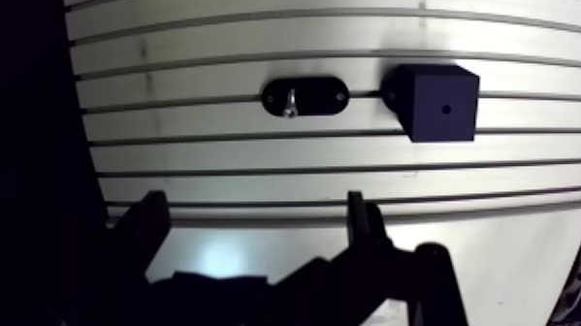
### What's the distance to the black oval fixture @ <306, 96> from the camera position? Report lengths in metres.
0.431 m

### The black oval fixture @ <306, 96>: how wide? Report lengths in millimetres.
46 mm

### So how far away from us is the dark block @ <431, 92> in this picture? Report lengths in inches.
14.7 in

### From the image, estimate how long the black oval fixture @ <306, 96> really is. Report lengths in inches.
4.1 in

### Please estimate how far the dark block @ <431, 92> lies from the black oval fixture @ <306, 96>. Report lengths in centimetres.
14.3 cm

